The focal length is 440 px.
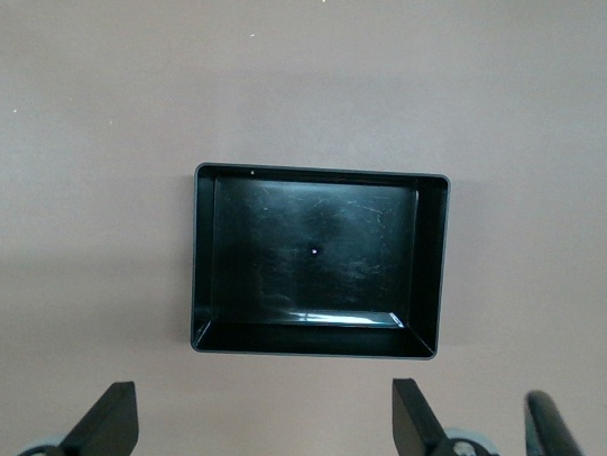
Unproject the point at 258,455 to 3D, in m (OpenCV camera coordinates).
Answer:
(-0.070, 0.355, 0.673)

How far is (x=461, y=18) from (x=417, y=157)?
20.7cm

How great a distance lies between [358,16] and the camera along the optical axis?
61.8 centimetres

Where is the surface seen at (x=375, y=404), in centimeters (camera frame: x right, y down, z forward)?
(11.1, 27.5, 67.5)

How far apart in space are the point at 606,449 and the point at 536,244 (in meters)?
0.354

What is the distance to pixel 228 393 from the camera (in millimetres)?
662

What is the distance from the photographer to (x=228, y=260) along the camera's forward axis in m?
0.643

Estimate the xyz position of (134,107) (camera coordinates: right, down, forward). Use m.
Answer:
(-0.244, -0.173, 0.616)

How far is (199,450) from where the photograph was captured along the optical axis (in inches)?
26.29

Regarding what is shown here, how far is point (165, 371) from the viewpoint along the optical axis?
0.654 meters

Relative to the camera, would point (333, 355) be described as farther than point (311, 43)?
No

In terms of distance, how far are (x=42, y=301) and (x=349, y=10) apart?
62.0 centimetres

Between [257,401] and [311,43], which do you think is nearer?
[311,43]

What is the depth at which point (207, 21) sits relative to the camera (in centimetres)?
61.0

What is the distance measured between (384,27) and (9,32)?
0.532 m

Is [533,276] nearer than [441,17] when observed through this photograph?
No

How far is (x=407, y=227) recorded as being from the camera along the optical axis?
0.649 meters

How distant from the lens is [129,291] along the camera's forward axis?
2.103 feet

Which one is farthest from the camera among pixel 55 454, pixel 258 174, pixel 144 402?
pixel 144 402

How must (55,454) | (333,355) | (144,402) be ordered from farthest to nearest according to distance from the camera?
(144,402), (333,355), (55,454)

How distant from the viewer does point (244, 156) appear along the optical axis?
63.0 cm

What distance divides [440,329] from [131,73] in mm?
593

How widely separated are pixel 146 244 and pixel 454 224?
460 mm
